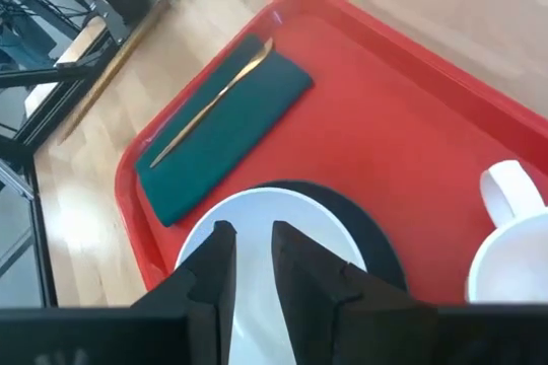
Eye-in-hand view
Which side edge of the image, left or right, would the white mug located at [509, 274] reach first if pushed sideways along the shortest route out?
right

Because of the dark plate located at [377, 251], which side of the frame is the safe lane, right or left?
left

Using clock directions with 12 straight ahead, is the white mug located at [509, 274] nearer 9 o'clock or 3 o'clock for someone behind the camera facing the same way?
3 o'clock

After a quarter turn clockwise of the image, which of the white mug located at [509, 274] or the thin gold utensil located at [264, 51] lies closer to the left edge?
the white mug

